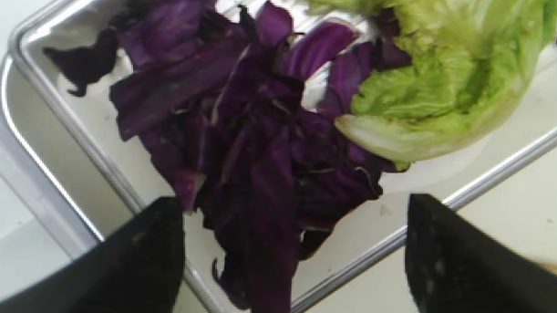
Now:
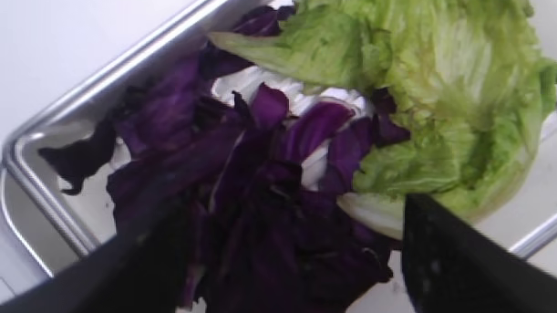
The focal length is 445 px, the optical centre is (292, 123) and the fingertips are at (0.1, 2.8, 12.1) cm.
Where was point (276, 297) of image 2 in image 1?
[272, 208]
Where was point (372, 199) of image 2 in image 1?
[369, 121]
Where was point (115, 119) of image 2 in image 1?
[117, 30]
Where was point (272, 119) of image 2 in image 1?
[276, 37]
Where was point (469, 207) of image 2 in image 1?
[461, 130]
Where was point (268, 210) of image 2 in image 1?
[269, 125]
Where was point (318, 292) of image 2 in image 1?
[311, 206]
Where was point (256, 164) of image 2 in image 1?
[259, 81]
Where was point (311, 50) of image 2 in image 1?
out of view
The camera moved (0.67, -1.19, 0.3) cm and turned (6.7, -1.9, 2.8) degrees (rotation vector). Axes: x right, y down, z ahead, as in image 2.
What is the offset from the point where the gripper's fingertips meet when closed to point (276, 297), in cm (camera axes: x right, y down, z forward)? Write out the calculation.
In image 1: (272, 208)
Lens distortion: small
Corrected for the turn = (272, 208) rotated by (-6.7, 1.9, -2.8) degrees = (292, 264)
Disparity in y = 264 - 297 = -33 px
Pixels from centre = 264 - 123 = 141 px
Depth = (focal length * move down - pixels from centre * move ahead) / disparity = (445 * (-1.19) - 141 * 0.3) / (-33) = (-529.55 - 42.3) / (-33) = -571.85 / (-33) = 17.3 cm
Right of the camera = (x - centre x) * depth / focal length = (276 - 292) * 17.3 / 445 = -0.6 cm
Down from the camera = (y - centre y) * depth / focal length = (297 - 123) * 17.3 / 445 = 6.8 cm
Offset = (right, down, depth) - fingertips = (-0.6, 6.8, 17.3) - (0.1, 2.8, 12.1) = (-0.7, 4.0, 5.2) cm
Between the fingers? no
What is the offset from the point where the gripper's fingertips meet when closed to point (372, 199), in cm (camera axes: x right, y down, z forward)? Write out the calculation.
In image 1: (369, 121)
Lens distortion: small
Corrected for the turn = (369, 121) rotated by (-6.7, 1.9, -2.8) degrees = (386, 169)
Disparity in y = 169 - 199 = -30 px
Pixels from centre = 169 - 123 = 46 px
Depth = (focal length * move down - pixels from centre * move ahead) / disparity = (445 * (-1.19) - 46 * 0.3) / (-30) = (-529.55 - 13.8) / (-30) = -543.35 / (-30) = 18.1 cm
Right of the camera = (x - centre x) * depth / focal length = (372 - 292) * 18.1 / 445 = 3.3 cm
Down from the camera = (y - centre y) * depth / focal length = (199 - 123) * 18.1 / 445 = 3.1 cm
Offset = (right, down, depth) - fingertips = (3.3, 3.1, 18.1) - (0.1, 2.8, 12.1) = (3.2, 0.3, 6.0) cm
Between the fingers? no
